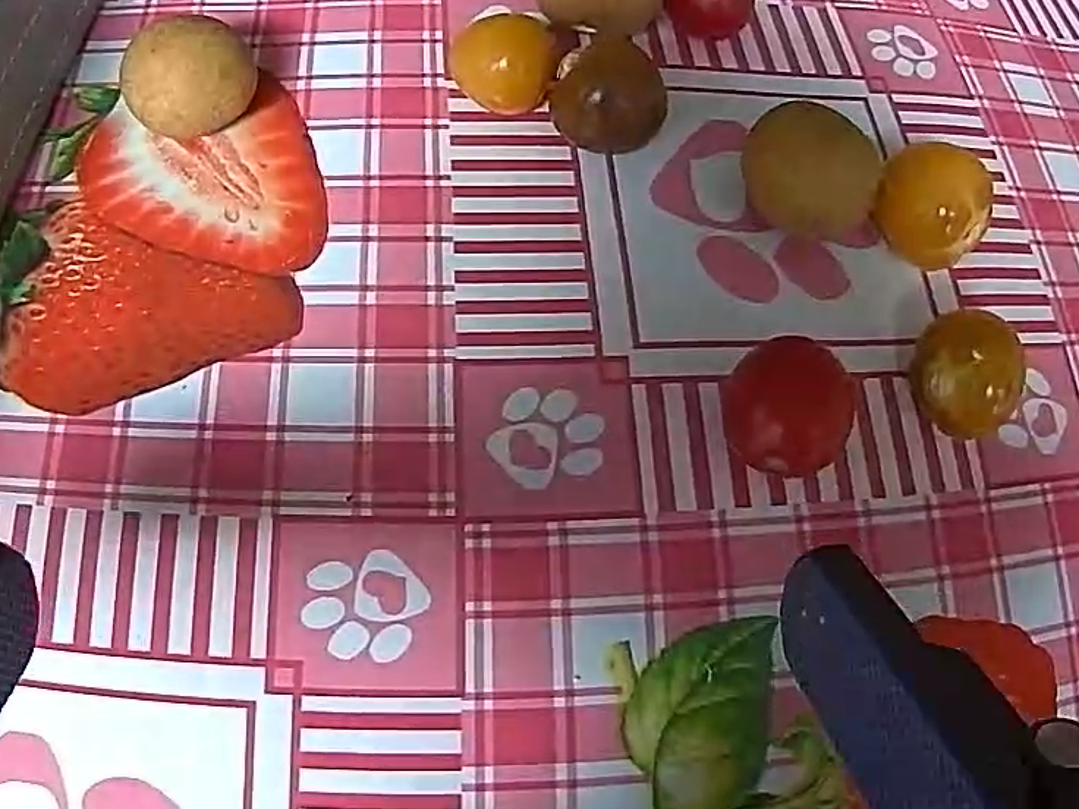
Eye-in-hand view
Operator: Estimate the tan round fruit at (189, 71)'s real width, not how big it looks in the image.
Robot: Somewhere near 2.5 cm.
Operator: which one closer to camera, the red tomato at (783, 396) or the tan round fruit at (189, 71)?
Robot: The red tomato sits closer.
